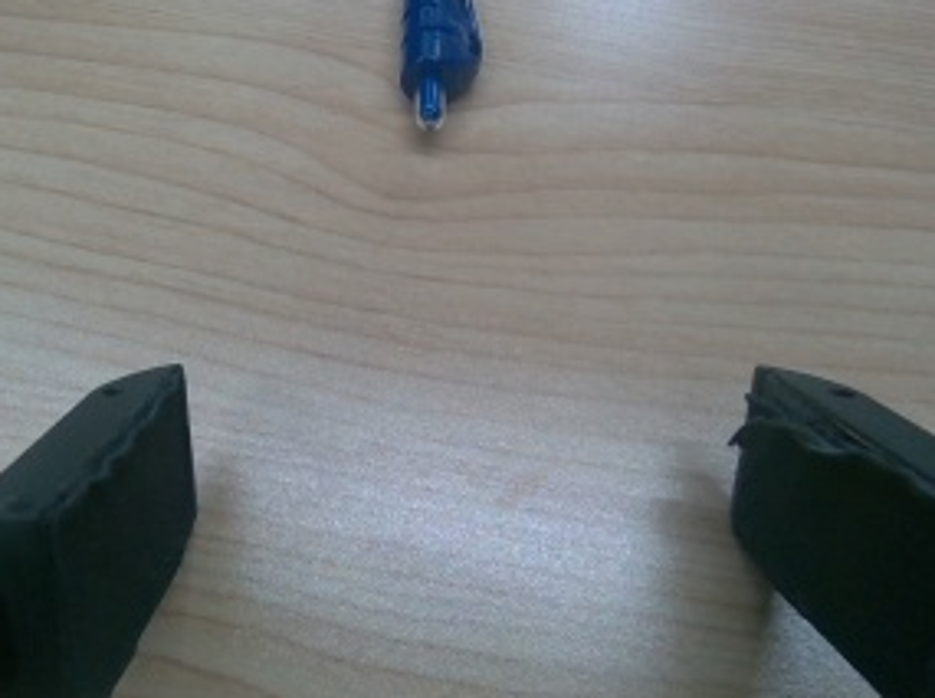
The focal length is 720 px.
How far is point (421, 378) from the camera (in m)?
0.115
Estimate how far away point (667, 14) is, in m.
0.158
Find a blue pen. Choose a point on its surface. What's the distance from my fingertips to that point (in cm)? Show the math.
Where the fingertips would meet: at (458, 407), depth ≈ 11.2 cm
Blue pen: at (441, 11), depth ≈ 14.5 cm
Ahead = object depth − fingertip depth = 14.5 − 11.2 = 3.3 cm
Right of the fingertips ≈ -0.1 cm
Down from the fingertips ≈ -7.9 cm
Straight-line distance = √(ahead² + right² + down²) = √(3.3² + (-0.1)² + (-7.9)²) = 8.6 cm
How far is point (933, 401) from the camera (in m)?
0.114
